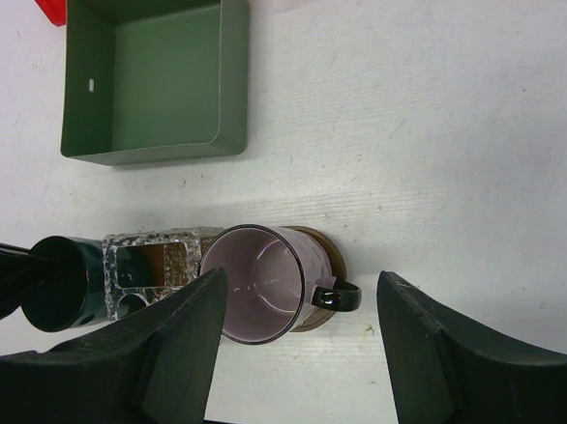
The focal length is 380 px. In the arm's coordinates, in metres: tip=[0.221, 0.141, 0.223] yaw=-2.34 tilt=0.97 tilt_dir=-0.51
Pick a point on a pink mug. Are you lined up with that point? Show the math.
Pink mug: pixel (276, 266)
Going straight down, the gripper lands at: (385, 263)
Error right in the picture ≈ -0.098 m
Error up in the picture ≈ -0.003 m
Picture right, in the arm's axes = (cos(yaw), sin(yaw)) = (cos(-2.34), sin(-2.34)) = (-0.696, -0.718)
Picture up, in the arm's axes = (-sin(yaw), cos(yaw)) = (0.718, -0.696)
Move = error right × picture right + error up × picture up = -0.098 × (-0.696, -0.718) + (-0.003) × (0.718, -0.696) = (0.066, 0.072) m
Goal = tip + move = (0.221, 0.141) + (0.066, 0.072) = (0.287, 0.213) m
Length of the move = √(0.066² + 0.072²) = 0.098 m
Lined up (within 0.02 m)? 0.098 ≥ 0.02, so no
